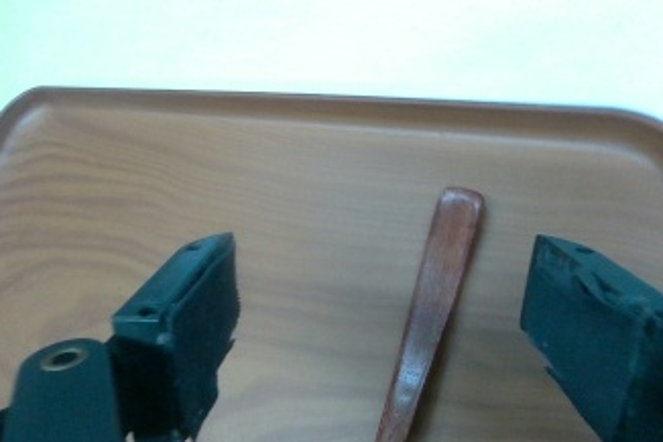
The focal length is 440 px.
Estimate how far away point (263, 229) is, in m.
0.190
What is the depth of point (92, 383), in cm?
6.1
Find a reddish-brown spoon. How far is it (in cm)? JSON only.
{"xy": [456, 223], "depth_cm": 15.9}
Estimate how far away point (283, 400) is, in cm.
15.9
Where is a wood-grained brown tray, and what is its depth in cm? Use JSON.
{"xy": [110, 174], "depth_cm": 24.2}
